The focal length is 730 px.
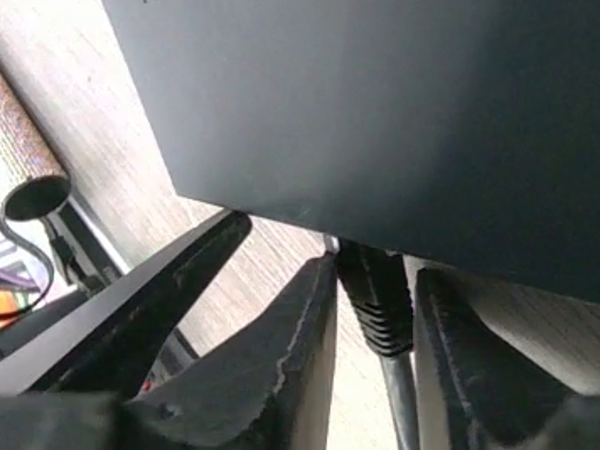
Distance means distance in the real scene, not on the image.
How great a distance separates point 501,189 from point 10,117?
0.389m

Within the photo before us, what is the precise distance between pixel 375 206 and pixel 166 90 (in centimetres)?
6.5

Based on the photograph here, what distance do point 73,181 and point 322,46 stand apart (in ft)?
1.115

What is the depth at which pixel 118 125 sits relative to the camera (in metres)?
0.293

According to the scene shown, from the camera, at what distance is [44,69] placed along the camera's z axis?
13.96 inches

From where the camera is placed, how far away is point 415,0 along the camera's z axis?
0.260 ft

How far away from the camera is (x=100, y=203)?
15.16 inches

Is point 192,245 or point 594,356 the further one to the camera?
point 192,245

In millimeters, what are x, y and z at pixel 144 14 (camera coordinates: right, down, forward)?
(-30, -41, 145)

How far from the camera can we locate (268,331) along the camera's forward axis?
4.16 inches

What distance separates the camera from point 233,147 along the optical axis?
139 mm

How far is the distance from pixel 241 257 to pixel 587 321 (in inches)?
5.65

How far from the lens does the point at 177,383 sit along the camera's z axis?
88 mm

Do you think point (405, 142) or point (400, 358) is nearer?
point (405, 142)

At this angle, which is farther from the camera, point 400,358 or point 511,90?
point 400,358

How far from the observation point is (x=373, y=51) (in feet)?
0.295

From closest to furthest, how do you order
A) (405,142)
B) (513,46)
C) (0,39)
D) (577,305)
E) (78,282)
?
(513,46), (405,142), (577,305), (0,39), (78,282)

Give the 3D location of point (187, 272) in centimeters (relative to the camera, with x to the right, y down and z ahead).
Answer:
(-2.0, 0.9, 14.1)

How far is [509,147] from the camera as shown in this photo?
78mm

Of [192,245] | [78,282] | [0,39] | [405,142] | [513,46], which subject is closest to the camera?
[513,46]

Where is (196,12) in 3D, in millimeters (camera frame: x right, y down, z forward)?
(-17, -36, 125)
